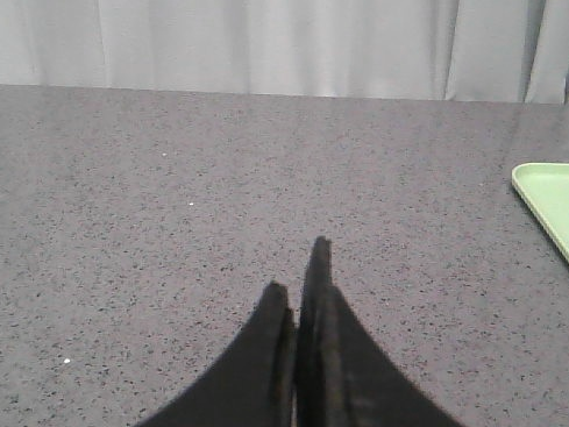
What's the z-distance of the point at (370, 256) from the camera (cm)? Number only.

45.4

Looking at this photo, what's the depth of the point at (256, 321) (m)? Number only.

0.105

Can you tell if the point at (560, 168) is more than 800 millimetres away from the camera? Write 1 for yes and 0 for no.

0

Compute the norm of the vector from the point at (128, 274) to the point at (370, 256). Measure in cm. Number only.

18.6

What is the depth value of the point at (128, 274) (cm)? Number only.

43.1

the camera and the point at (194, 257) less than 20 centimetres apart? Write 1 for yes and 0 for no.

0

